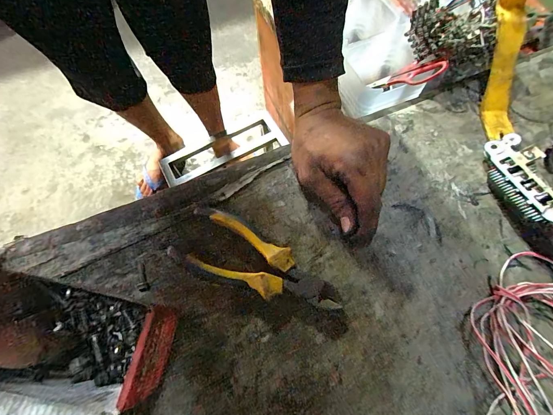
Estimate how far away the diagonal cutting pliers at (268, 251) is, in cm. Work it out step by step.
Edge pixels: (194, 211), (337, 295)
Real size across the line of sight ~ 15.1 cm
Size in the image = sqrt((337 - 194)**2 + (295 - 211)**2) = 166 px
Focal length ~ 300 px
Distance from the camera = focal length * real size / size in the image = 300 * 15.1 / 166 = 27.3 cm
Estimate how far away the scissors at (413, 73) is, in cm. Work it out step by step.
Edge pixels: (369, 86), (448, 61)
Real size across the line of sight ~ 10.4 cm
Size in the image = sqrt((448 - 369)**2 + (86 - 61)**2) = 83 px
Distance from the camera = focal length * real size / size in the image = 300 * 10.4 / 83 = 37.6 cm
